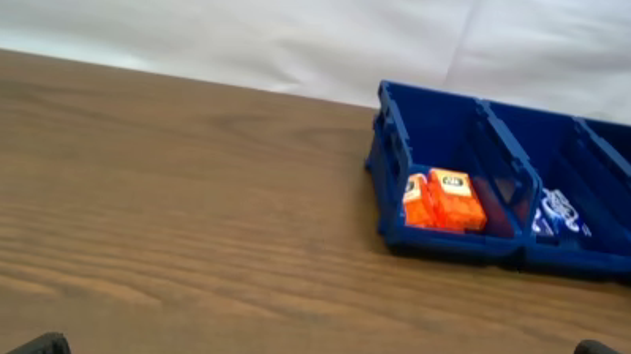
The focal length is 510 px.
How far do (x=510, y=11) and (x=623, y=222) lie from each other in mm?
259

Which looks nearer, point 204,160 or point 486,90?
point 204,160

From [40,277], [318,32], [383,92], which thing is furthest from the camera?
[318,32]

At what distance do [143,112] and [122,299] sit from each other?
25.7 cm

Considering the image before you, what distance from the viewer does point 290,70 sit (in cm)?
59.9

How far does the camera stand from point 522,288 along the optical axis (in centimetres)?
39.7

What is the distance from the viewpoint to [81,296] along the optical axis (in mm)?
308

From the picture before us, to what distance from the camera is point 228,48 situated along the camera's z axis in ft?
1.926

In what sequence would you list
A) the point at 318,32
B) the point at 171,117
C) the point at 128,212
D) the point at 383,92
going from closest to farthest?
the point at 128,212, the point at 383,92, the point at 171,117, the point at 318,32

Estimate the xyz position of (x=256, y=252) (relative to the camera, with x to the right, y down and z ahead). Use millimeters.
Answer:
(-43, 55, 375)

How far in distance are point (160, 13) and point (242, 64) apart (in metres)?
0.105

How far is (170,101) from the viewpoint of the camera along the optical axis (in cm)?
54.9

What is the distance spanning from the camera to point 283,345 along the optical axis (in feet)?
1.010

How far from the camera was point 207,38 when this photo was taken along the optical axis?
22.90 inches

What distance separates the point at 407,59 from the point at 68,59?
0.394 m

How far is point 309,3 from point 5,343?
424mm

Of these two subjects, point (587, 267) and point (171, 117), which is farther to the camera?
point (171, 117)

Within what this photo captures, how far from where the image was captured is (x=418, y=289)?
1.223 ft

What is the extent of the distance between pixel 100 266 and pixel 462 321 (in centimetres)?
24.7

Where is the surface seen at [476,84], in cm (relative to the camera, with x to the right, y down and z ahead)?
(18.7, -10.7, 59.5)

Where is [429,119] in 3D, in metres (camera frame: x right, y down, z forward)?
(0.110, -0.056, 0.498)

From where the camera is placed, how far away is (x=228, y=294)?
0.335 m

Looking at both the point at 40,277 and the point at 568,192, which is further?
the point at 568,192
